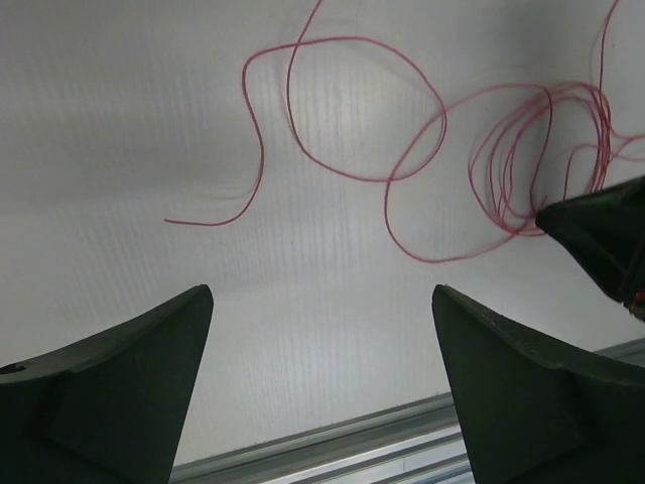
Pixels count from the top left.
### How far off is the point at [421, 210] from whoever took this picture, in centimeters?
About 25.9cm.

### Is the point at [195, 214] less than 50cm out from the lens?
yep

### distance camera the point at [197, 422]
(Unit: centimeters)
Depth: 27.7cm.

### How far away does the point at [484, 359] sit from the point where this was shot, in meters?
Around 0.101m.

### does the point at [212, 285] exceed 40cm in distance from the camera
nope

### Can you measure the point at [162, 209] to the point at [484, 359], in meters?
Roughly 0.180m.

